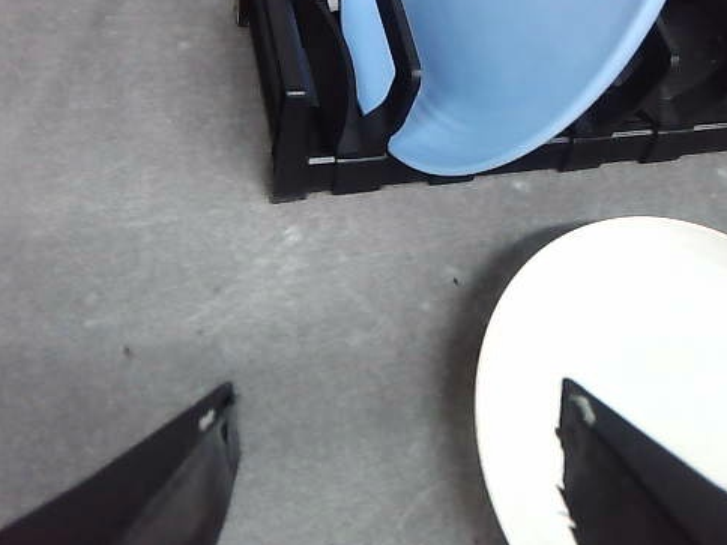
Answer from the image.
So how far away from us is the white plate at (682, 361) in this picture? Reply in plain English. That's 0.32 meters.
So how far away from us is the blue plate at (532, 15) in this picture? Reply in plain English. That's 0.27 meters.
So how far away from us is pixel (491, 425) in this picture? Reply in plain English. That's 0.28 meters.
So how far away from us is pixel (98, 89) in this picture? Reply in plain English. That's 0.33 meters.
